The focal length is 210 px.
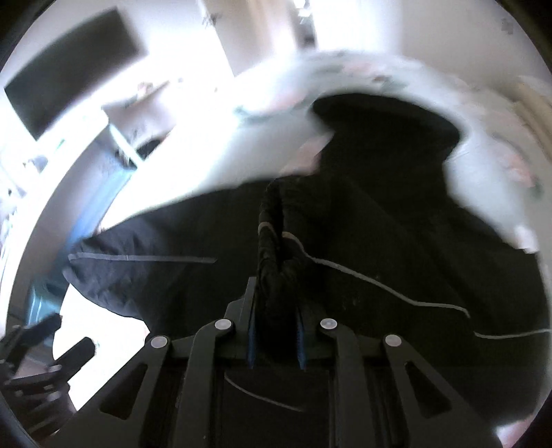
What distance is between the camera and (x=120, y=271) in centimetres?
26.9

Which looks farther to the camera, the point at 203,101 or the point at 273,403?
the point at 203,101

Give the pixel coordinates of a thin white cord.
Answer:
[380,285]

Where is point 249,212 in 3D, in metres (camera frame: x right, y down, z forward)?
(-0.031, -0.023, 0.263)

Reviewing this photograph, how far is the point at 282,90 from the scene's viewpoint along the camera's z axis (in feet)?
1.564

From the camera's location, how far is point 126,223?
1.081 ft

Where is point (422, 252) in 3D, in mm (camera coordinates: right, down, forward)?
(146, 21, 173)

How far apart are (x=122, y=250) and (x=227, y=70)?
5.914 ft

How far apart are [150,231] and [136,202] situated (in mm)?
132

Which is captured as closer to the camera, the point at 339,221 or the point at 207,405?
the point at 207,405

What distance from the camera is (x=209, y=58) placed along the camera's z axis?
1.307 metres

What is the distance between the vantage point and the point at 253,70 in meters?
0.658

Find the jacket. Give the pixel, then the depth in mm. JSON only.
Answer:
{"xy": [380, 241], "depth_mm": 188}

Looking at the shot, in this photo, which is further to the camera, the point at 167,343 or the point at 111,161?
the point at 111,161

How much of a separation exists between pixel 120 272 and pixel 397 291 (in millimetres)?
369

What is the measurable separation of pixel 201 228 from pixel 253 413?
0.226m

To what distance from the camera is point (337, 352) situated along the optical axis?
6.0 centimetres

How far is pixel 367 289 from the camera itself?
0.557ft

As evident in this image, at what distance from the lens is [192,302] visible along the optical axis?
0.692ft
